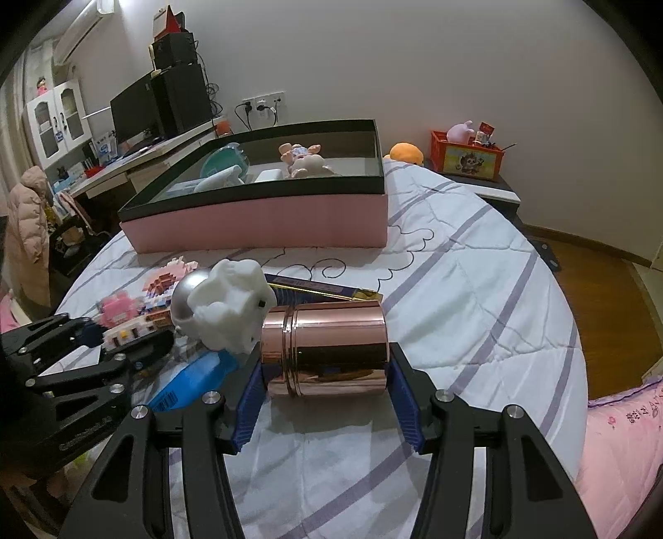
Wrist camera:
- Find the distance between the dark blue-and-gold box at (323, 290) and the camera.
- 0.153 metres
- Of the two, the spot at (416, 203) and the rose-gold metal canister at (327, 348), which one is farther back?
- the spot at (416, 203)
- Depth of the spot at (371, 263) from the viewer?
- 0.182 metres
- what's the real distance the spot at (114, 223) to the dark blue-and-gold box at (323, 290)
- 2.427 metres
